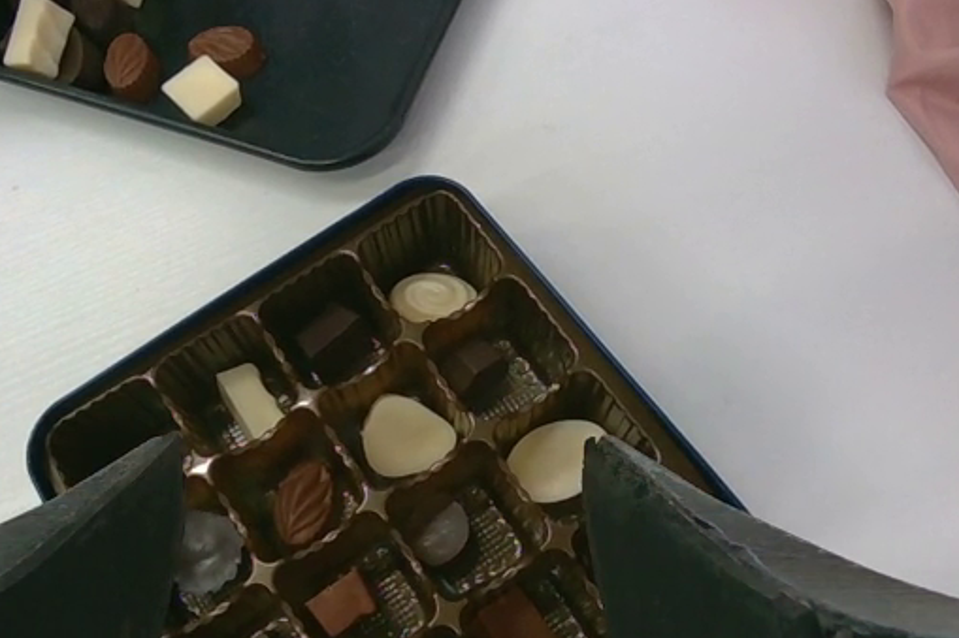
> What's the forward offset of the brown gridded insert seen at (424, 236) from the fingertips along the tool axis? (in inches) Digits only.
6.2
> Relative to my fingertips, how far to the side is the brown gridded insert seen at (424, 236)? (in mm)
15 right
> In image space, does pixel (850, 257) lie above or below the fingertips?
above
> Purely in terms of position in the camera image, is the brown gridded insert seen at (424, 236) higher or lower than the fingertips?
higher
